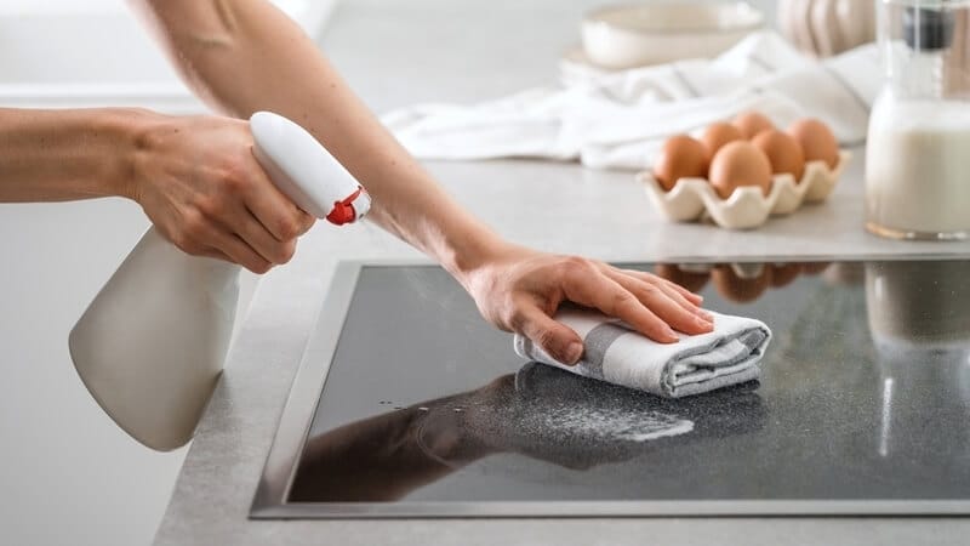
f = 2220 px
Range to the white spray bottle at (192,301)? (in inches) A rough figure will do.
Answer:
The camera is 58 in from the white spray bottle at (192,301).
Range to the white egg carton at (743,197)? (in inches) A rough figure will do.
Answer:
The camera is 68 in from the white egg carton at (743,197).
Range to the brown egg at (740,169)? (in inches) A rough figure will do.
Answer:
The camera is 68 in from the brown egg at (740,169).
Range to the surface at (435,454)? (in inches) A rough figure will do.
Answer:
The camera is 52 in from the surface at (435,454).
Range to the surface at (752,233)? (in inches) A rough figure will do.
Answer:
The camera is 69 in from the surface at (752,233).
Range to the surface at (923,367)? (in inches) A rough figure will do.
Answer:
The camera is 56 in from the surface at (923,367).
